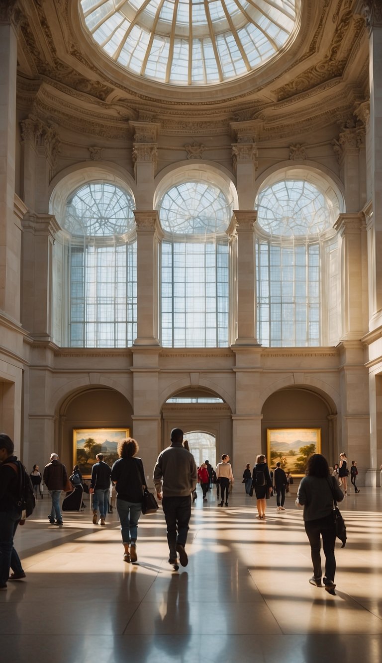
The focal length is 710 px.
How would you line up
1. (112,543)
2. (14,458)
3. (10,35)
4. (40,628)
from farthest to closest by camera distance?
(10,35) > (112,543) > (14,458) > (40,628)

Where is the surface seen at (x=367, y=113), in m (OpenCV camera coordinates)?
(7.88, -9.75, 31.92)

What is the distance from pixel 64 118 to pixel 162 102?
4.88m

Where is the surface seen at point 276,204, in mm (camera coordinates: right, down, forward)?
(4517, -6691, 37594)

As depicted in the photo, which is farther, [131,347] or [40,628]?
[131,347]

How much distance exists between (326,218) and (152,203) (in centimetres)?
908

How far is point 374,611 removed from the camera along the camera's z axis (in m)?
6.62

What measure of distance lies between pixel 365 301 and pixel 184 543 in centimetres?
2504

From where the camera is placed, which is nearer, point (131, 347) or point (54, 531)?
point (54, 531)

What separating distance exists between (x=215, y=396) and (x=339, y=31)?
65.2ft

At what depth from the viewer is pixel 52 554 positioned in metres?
10.9

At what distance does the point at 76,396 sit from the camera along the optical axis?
124 ft

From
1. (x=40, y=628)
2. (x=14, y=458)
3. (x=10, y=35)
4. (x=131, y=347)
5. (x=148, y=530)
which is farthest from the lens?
(x=131, y=347)

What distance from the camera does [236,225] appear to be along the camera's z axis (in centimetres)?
3459

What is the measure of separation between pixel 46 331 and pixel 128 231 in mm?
7794

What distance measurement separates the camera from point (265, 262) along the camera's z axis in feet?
121

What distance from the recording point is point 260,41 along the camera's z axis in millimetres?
34812

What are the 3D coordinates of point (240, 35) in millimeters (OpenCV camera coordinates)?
(2463, -14763, 35531)

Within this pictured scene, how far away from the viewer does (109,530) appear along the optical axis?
14961 millimetres

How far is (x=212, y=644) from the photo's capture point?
562 centimetres

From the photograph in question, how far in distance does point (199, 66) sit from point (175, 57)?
1312mm

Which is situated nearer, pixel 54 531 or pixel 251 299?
pixel 54 531

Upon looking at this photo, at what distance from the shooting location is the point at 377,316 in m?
24.2
